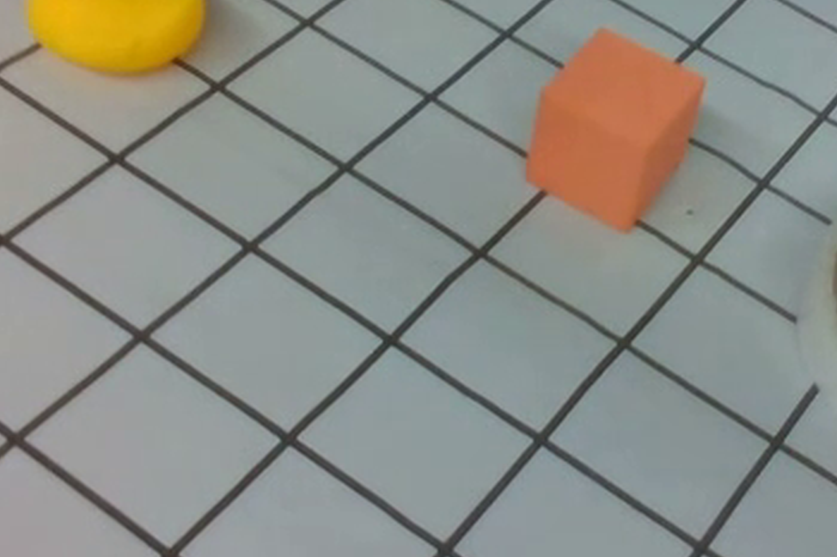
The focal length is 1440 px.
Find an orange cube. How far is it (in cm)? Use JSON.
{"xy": [620, 106], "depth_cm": 40.0}
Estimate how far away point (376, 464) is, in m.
0.36
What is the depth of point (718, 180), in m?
0.44
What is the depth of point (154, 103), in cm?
42.7
